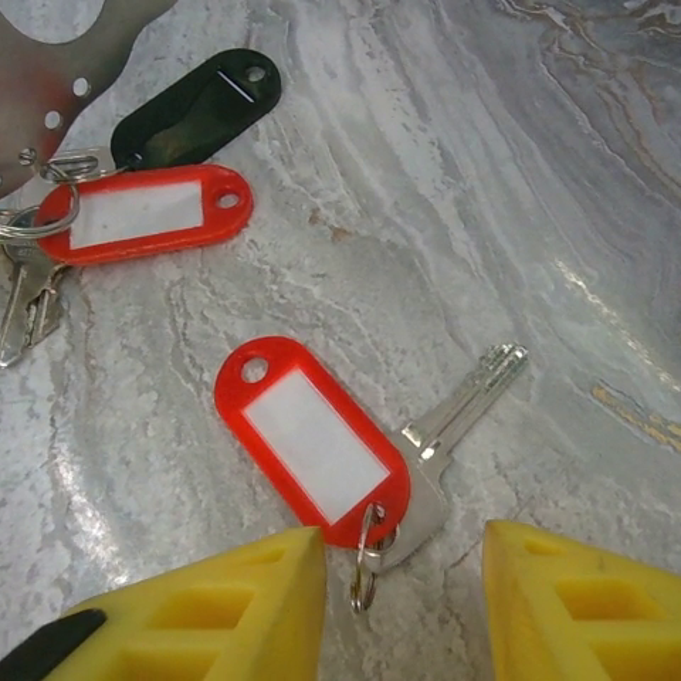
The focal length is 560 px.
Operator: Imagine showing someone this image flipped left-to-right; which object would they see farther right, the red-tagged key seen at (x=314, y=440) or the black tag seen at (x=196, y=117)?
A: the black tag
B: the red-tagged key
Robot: A
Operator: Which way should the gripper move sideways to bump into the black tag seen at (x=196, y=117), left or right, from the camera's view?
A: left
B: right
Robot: A
